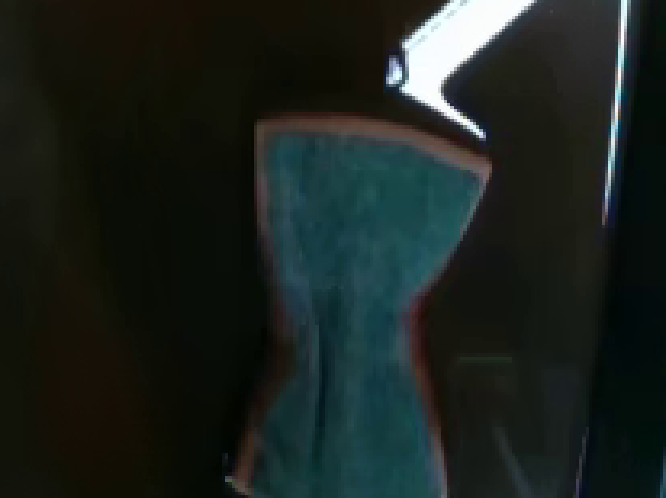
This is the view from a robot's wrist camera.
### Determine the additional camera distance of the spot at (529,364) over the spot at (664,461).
by 3.5 cm

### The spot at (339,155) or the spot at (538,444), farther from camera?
The spot at (538,444).

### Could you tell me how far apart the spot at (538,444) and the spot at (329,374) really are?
roughly 6.5 cm

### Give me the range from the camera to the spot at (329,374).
Close to 24.1 cm.

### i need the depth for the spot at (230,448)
Roughly 27.0 cm.

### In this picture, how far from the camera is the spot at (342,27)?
It's 24.9 cm away.

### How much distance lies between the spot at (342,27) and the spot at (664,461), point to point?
They're about 12.5 cm apart.

